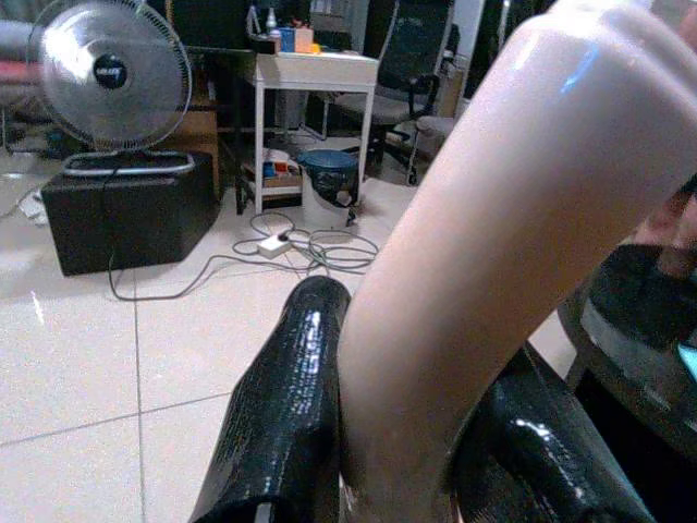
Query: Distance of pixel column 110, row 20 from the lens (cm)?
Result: 117 centimetres from the camera.
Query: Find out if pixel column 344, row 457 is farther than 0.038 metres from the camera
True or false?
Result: true
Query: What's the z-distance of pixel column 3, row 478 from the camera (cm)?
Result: Somewhere near 79 centimetres.
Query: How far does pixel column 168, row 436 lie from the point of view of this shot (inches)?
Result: About 35 inches from the camera.
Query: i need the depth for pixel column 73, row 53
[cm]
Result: Approximately 116 centimetres.
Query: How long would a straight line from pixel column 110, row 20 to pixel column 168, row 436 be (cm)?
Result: Close to 108 centimetres.
